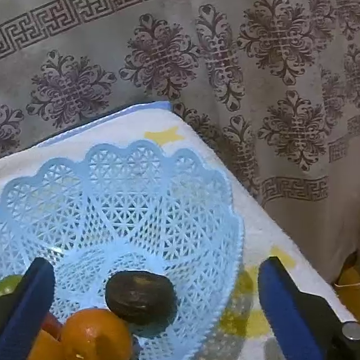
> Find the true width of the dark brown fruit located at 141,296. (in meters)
Roughly 0.038 m.
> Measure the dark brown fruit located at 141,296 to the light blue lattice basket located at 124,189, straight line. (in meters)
Close to 0.107 m.
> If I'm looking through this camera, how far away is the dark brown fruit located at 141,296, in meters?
The camera is 0.176 m from the dark brown fruit located at 141,296.
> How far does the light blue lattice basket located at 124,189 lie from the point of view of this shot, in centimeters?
Around 26.7 cm.
